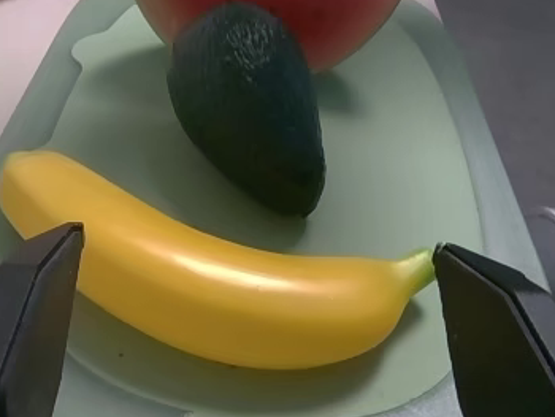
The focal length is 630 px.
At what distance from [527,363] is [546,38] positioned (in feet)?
7.236

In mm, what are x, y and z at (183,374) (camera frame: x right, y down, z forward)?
(-30, 52, 192)

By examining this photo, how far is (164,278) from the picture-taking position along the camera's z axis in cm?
18.3

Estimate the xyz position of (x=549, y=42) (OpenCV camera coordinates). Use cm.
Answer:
(83.9, -51.9, 205.6)

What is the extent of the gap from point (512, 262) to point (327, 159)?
0.282 ft

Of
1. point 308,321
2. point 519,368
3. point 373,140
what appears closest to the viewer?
point 519,368

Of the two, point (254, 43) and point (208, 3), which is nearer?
point (254, 43)

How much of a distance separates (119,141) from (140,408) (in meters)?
0.131

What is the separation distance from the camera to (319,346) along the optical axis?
18.4cm

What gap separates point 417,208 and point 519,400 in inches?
6.75

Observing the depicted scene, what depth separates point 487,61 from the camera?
1.953 meters

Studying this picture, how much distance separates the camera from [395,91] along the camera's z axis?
32.7 centimetres

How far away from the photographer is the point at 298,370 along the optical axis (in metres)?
0.198

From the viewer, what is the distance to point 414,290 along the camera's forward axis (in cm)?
21.3

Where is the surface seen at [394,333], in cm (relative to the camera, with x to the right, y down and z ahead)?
(3.8, 4.2, 21.3)

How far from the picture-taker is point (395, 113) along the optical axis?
1.025 feet

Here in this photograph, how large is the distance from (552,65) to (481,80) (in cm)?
25.1

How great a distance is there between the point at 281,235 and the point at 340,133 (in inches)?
2.92

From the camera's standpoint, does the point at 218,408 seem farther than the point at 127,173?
No

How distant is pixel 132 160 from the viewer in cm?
26.4

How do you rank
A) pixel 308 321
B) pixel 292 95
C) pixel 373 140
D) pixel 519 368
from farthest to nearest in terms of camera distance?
pixel 373 140 > pixel 292 95 > pixel 308 321 > pixel 519 368

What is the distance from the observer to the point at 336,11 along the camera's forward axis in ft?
0.979
